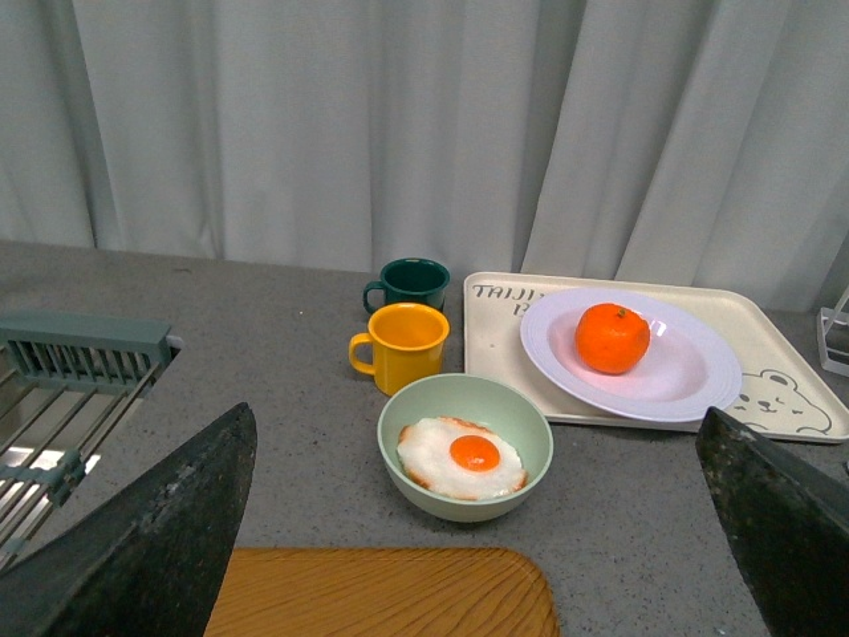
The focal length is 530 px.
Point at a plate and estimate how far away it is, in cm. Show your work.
Position in the image: (687, 372)
Endpoints: (523, 319), (740, 391)
Span in the image = √((740 - 523)² + (391 - 319)²) = 229 px
True span ≈ 22.8 cm
Distance = focal length × true span / span in the image = 530 × 22.8 / 229 = 52.8 cm
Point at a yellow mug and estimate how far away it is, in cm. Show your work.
Position in the image: (407, 332)
Endpoints: (374, 378), (436, 309)
Span in the image = √((436 - 374)² + (378 - 309)²) = 93 px
True span ≈ 9.2 cm
Distance = focal length × true span / span in the image = 530 × 9.2 / 93 = 52.4 cm
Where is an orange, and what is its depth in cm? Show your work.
Position in the image: (612, 335)
Endpoints: (578, 322), (643, 355)
Span in the image = √((643 - 578)² + (355 - 322)²) = 73 px
True span ≈ 7.3 cm
Distance = focal length × true span / span in the image = 530 × 7.3 / 73 = 53.0 cm
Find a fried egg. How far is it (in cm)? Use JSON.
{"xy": [453, 457], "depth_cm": 42.8}
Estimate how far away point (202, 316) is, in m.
0.638
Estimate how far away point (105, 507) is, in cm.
7.0
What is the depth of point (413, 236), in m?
0.713
